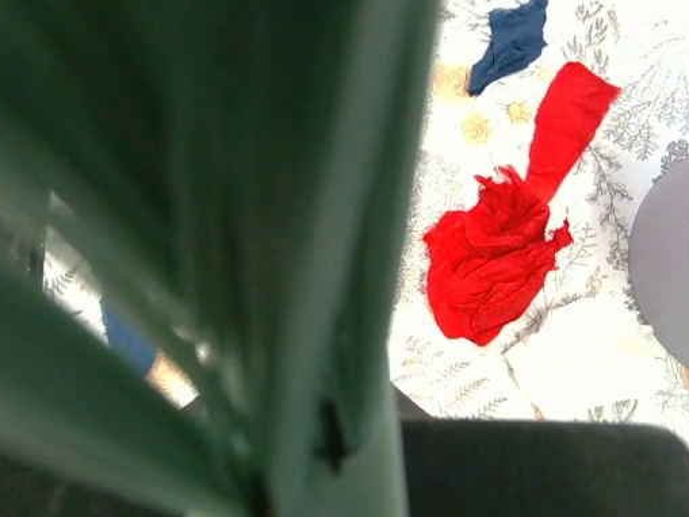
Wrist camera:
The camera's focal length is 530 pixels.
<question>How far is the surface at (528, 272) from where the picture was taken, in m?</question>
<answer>~0.381 metres</answer>
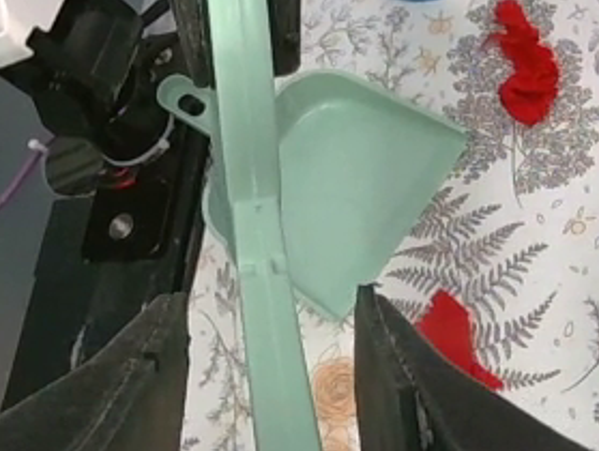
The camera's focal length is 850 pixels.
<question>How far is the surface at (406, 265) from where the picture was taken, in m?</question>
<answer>~0.497 metres</answer>
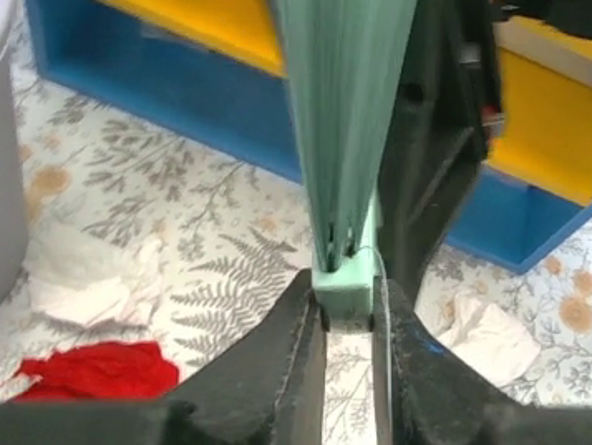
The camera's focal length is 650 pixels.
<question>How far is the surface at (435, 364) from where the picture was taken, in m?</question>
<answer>~0.091 metres</answer>
